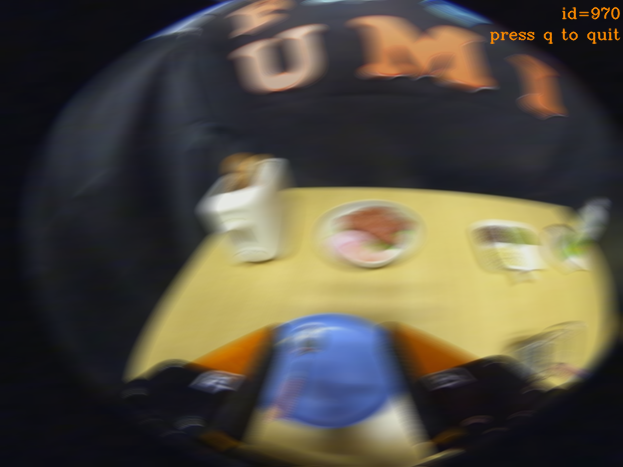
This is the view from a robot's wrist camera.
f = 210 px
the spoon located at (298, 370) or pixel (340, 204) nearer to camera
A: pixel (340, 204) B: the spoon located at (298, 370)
B

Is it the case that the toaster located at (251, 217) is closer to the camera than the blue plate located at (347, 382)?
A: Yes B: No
B

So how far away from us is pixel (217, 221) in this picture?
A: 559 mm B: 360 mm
B

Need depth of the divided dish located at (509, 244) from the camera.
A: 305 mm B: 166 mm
A

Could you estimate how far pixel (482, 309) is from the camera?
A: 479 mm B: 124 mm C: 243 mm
C

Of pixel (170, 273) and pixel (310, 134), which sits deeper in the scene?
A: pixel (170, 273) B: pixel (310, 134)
A

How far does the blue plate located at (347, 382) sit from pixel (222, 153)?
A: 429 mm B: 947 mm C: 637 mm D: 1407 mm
B

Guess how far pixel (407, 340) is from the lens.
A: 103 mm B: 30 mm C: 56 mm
A

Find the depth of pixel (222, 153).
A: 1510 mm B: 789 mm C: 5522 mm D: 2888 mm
B

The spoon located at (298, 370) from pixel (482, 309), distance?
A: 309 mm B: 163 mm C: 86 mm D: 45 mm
A

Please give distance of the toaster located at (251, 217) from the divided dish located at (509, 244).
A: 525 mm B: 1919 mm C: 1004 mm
A

